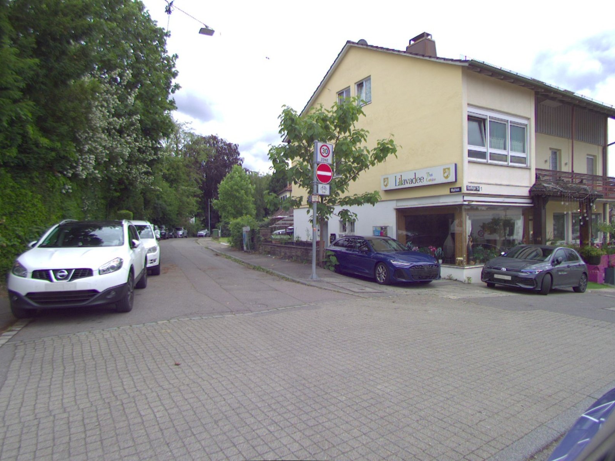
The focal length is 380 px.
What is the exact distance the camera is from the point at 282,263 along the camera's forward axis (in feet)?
48.0

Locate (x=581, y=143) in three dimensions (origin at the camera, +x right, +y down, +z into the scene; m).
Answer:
(14.26, -4.37, 20.63)

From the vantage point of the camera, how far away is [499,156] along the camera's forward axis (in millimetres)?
14449

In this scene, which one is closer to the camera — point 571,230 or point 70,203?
point 70,203

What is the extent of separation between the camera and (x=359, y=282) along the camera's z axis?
435 inches

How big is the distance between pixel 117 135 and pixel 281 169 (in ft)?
20.0

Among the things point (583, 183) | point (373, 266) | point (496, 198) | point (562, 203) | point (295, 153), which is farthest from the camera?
point (562, 203)

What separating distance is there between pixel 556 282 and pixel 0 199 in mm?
14592

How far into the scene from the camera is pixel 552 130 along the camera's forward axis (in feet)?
62.2

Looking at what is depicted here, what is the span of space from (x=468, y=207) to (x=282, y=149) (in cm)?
677

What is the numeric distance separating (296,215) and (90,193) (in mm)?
12097

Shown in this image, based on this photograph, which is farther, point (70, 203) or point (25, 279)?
point (70, 203)

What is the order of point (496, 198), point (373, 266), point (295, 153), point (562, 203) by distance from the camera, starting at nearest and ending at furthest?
point (373, 266), point (295, 153), point (496, 198), point (562, 203)

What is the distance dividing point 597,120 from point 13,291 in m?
26.5

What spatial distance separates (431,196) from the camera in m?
14.3

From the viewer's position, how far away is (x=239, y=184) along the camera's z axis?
44.6m

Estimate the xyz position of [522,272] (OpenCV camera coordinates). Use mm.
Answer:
(6233, 1169, 11427)

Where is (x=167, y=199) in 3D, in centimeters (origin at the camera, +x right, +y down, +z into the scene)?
(-1643, -354, 4395)

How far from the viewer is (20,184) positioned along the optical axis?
8327mm

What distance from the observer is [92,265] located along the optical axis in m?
5.84

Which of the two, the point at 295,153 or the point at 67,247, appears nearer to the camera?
the point at 67,247

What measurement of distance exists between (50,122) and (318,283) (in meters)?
7.75

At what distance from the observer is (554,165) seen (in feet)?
63.8
